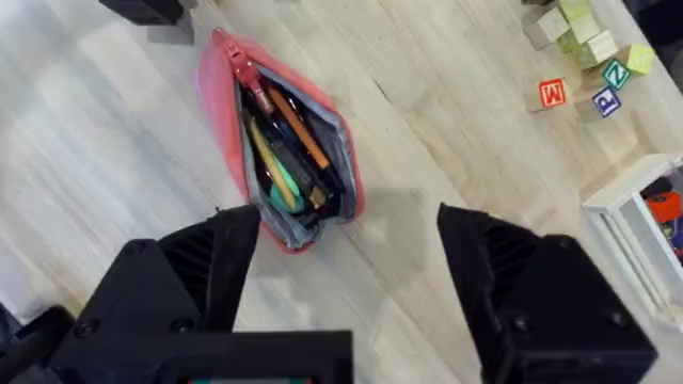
- What's the actual width across the bag located at 236,63?
1. 6.5 cm 2. 17.3 cm 3. 10.6 cm
- 3
- wondering how long the bag located at 236,63 is
1. 12.8 cm 2. 20.9 cm 3. 34.2 cm
- 2
- Quick one: depth of the bag located at 236,63?
1. 91.4 cm 2. 54.7 cm 3. 152.7 cm 4. 32.7 cm
- 4
